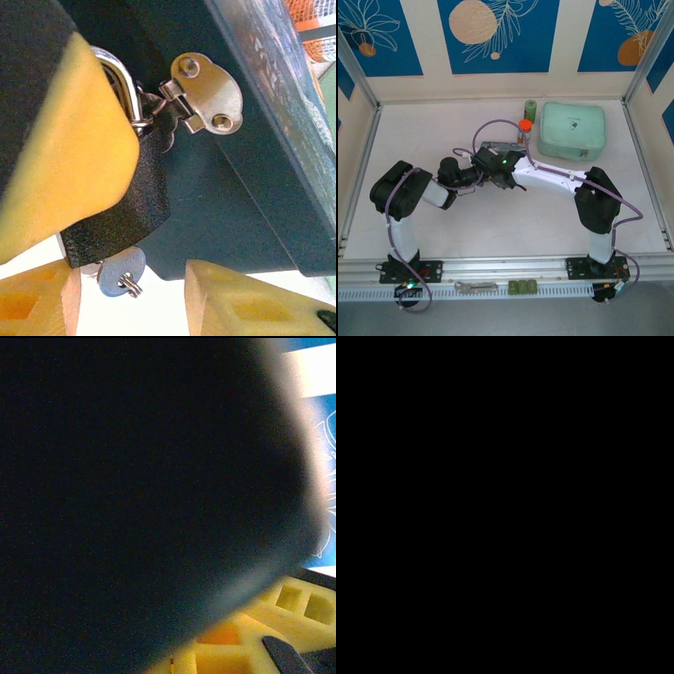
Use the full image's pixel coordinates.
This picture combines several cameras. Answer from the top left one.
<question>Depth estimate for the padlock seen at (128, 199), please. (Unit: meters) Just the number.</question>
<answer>0.083</answer>
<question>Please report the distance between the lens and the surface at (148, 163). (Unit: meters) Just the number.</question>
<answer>0.087</answer>
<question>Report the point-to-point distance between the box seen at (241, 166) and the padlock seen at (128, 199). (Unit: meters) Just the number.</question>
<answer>0.035</answer>
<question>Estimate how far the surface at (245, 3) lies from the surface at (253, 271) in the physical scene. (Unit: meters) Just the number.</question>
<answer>0.099</answer>
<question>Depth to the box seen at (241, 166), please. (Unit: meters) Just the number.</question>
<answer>0.097</answer>
